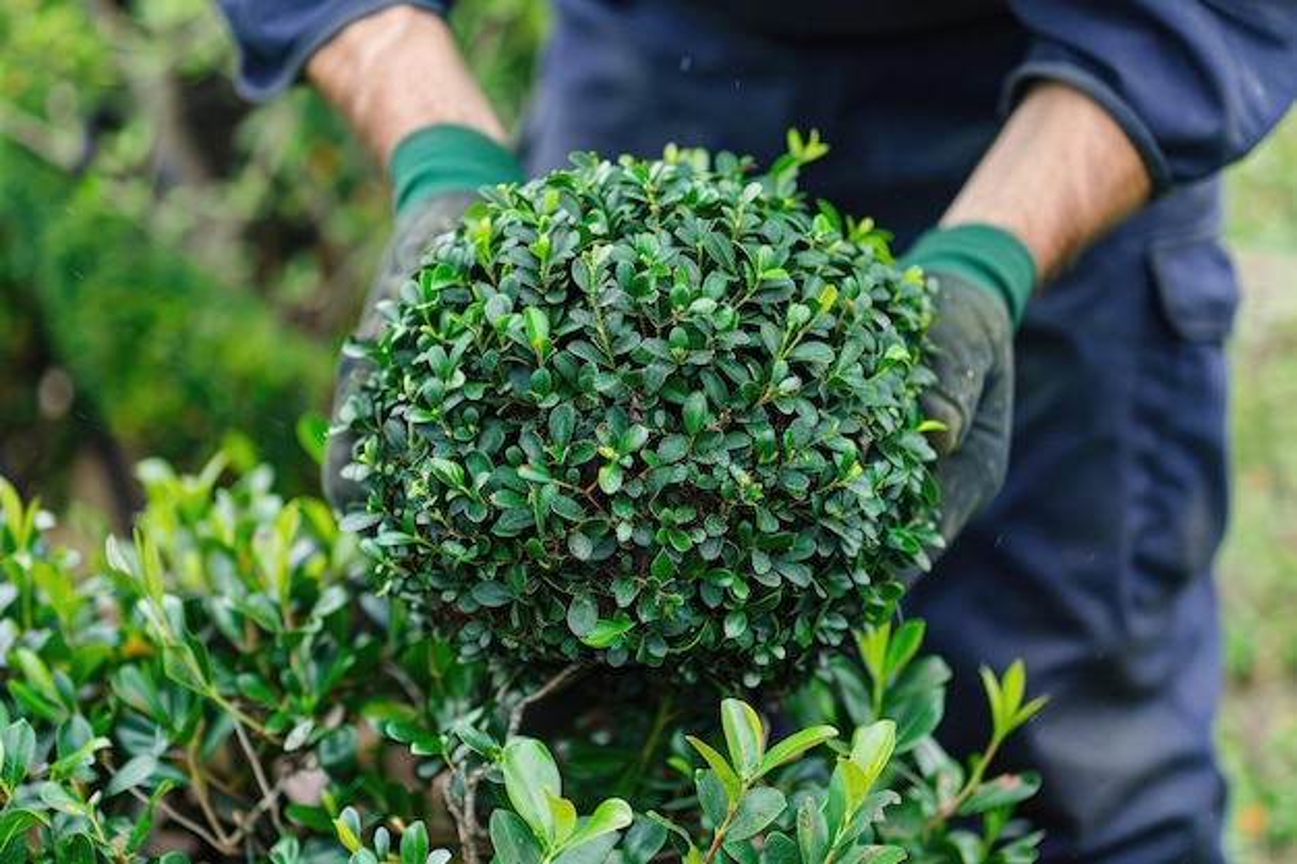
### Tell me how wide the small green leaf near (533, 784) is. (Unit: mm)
22 mm.

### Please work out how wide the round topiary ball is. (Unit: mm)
259 mm.

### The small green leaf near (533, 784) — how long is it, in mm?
46 mm.

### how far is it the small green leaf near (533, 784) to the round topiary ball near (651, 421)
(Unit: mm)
172 mm.

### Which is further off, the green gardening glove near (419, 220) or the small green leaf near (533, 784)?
The green gardening glove.

